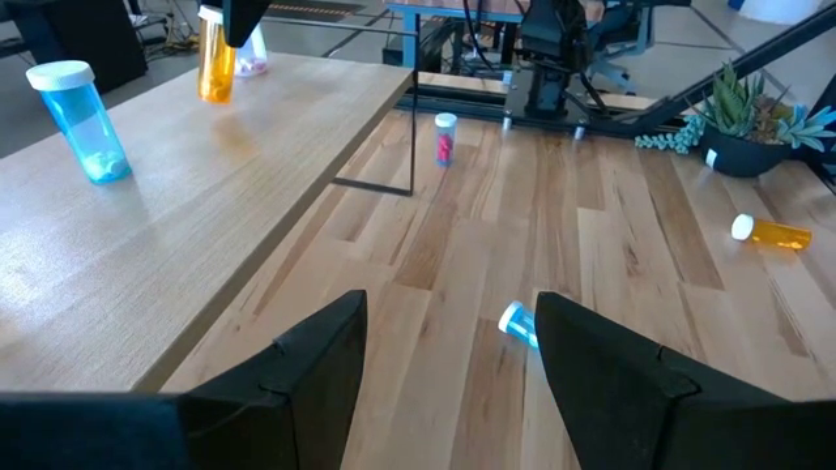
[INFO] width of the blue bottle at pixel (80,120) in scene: 1 inch
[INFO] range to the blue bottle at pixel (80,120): 9 inches
